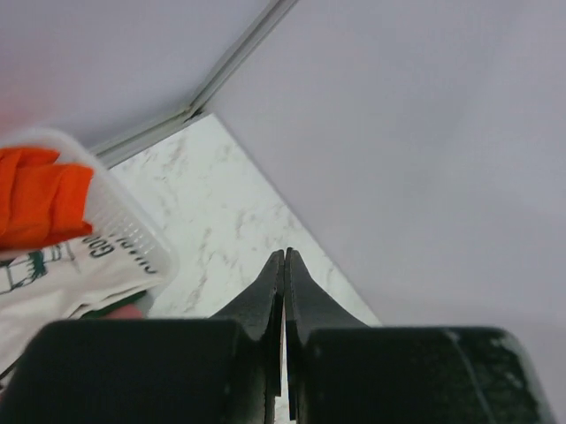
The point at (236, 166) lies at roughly 78.7 cm from the camera.
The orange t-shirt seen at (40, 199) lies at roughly 38.9 cm from the camera.
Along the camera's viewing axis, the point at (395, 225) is 75.8 cm out.
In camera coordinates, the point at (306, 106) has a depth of 69.5 cm.
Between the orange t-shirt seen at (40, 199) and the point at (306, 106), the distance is 48.5 cm.
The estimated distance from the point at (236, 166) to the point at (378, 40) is 38.8 cm.
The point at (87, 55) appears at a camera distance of 35.9 cm.
